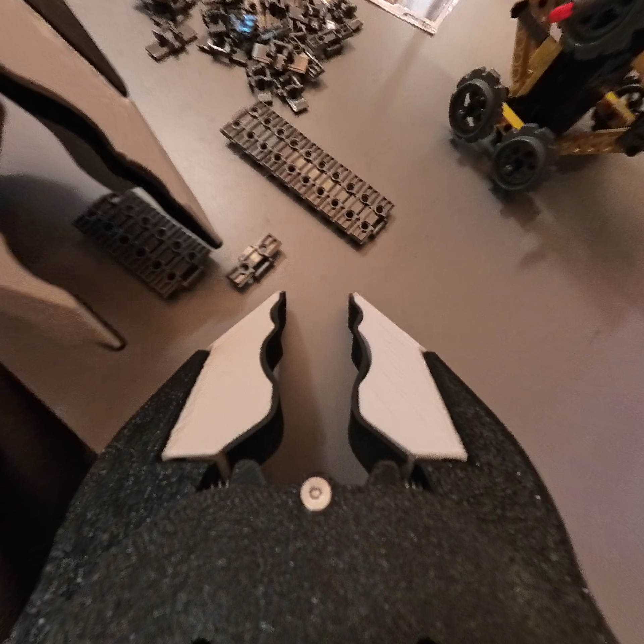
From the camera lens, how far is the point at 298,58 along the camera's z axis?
0.191 m

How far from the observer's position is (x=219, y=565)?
43mm

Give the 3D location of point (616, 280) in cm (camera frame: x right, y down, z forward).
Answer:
(20.3, -2.9, 18.7)

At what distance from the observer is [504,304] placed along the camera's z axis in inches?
6.90

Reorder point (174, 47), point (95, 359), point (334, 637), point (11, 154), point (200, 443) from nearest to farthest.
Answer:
point (334, 637) < point (200, 443) < point (95, 359) < point (11, 154) < point (174, 47)

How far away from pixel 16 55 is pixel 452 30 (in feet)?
0.981

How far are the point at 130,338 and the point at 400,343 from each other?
14.4 cm

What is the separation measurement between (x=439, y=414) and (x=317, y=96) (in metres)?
0.233

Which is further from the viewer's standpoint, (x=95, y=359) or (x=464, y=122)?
(x=464, y=122)

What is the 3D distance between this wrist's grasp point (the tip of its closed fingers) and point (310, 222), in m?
0.056

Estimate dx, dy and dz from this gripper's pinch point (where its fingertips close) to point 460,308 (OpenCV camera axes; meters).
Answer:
(0.088, 0.006, 0.019)

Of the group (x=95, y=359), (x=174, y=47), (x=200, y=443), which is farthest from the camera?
(x=174, y=47)

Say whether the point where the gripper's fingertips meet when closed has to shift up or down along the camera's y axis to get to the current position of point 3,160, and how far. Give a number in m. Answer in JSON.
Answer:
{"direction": "up", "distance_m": 0.085}

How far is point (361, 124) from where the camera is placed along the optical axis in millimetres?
198

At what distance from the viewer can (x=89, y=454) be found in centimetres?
14.3

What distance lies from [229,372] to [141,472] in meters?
0.033

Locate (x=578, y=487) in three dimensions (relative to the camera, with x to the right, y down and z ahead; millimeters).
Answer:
(145, 93, 152)

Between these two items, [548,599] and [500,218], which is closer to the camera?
[548,599]

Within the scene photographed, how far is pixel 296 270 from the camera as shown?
16.8 centimetres

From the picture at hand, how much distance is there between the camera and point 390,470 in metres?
0.059

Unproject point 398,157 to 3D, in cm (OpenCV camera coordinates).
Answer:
(5.5, -11.8, 19.4)

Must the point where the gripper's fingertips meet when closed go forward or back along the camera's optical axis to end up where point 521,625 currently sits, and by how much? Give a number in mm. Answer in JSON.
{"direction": "back", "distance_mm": 115}

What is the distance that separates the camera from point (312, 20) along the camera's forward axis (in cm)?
20.6

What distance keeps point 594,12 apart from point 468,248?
4.30 inches

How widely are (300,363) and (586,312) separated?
19.2 centimetres

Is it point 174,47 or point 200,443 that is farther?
point 174,47

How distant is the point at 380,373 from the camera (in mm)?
85
